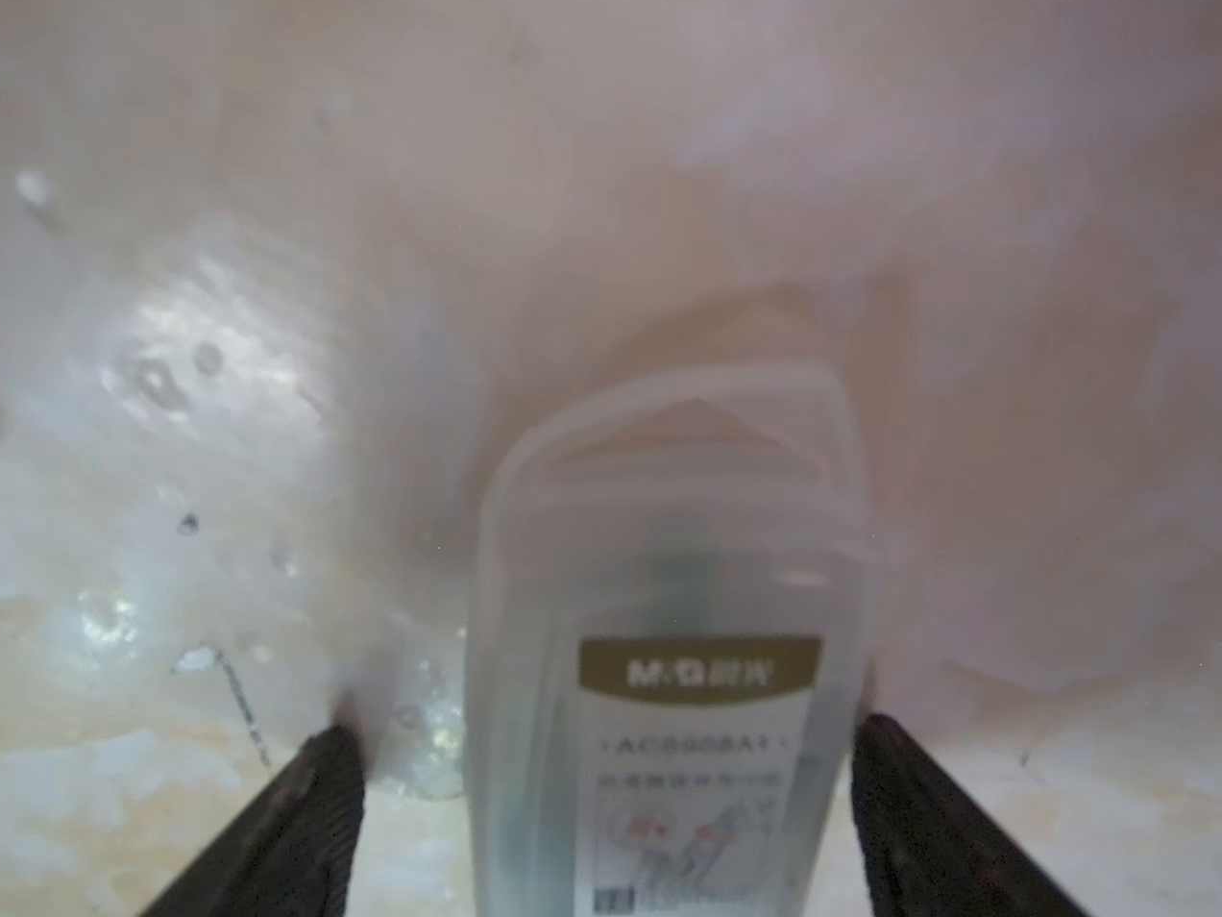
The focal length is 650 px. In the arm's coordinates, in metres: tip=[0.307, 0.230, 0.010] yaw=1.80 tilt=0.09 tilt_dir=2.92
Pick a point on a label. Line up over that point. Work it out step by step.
Label: at (691, 707)
Where the gripper would land: (613, 769)
Offset right in the image ≈ 0.007 m
Offset up in the image ≈ 0.027 m
Image right, in the arm's axes = (cos(yaw), sin(yaw)) = (cos(1.80), sin(1.80)) = (-0.227, 0.974)
Image up, in the arm's axes = (-sin(yaw), cos(yaw)) = (-0.974, -0.227)
Move = offset right × image right + offset up × image up = 0.007 × (-0.227, 0.974) + 0.027 × (-0.974, -0.227) = (-0.028, 0.001) m
Goal = tip + move = (0.307, 0.230) + (-0.028, 0.001) = (0.279, 0.231) m
Distance to move = √((-0.028)² + 0.001²) = 0.028 m
Already lined up (within 0.02 m)? 0.028 ≥ 0.02, so no
